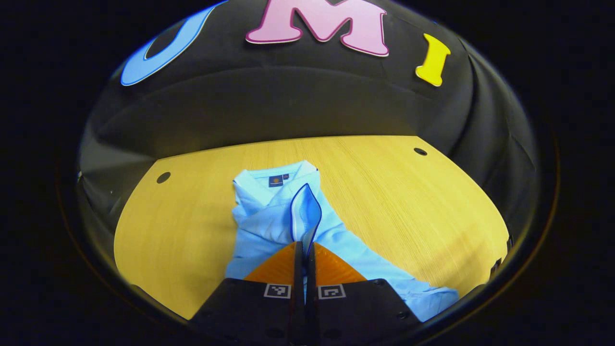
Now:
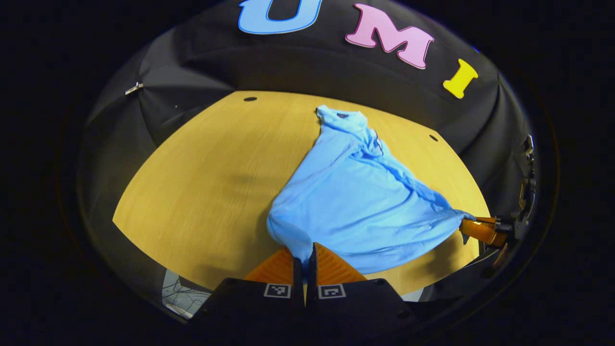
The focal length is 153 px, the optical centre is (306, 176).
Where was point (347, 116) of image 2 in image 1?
[285, 178]
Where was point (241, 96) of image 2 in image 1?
[162, 166]
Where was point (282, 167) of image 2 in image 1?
hidden
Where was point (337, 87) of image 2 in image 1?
[265, 122]
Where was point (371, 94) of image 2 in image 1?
[320, 118]
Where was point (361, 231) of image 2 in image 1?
out of view
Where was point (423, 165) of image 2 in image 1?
[430, 230]
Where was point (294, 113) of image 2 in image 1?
[203, 197]
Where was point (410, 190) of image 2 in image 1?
hidden
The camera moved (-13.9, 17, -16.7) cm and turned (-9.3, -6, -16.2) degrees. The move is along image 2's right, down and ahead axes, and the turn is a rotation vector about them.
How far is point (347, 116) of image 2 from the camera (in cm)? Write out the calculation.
Match in image 1: (285, 178)
Lens distortion: too large to triangulate
Estimated depth ≈ 44.5 cm
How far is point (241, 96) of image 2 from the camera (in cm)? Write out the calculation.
Match in image 1: (162, 166)
Lens distortion: too large to triangulate
Estimated depth ≈ 52.0 cm
